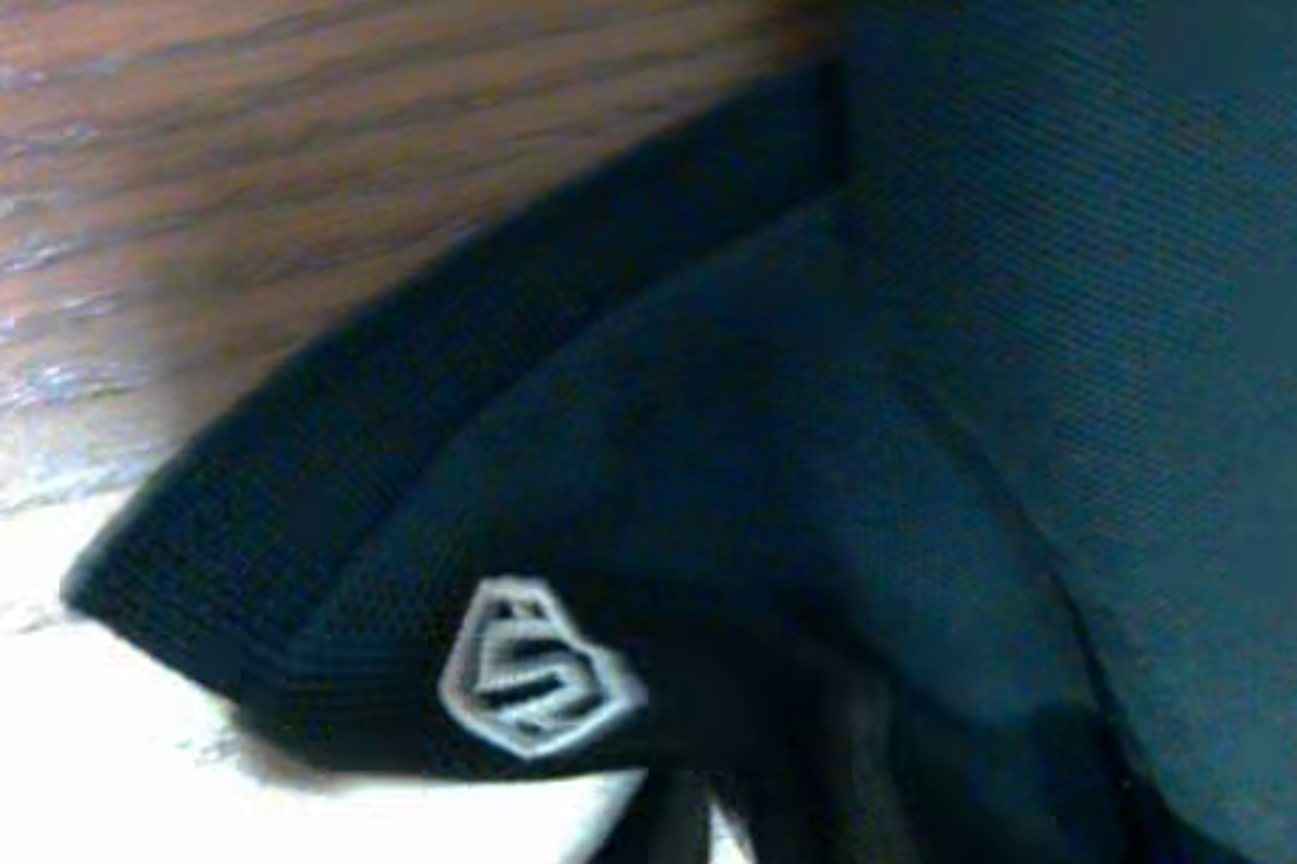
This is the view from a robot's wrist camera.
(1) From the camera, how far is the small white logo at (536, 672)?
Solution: around 0.096m
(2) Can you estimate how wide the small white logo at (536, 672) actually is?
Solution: around 0.019m
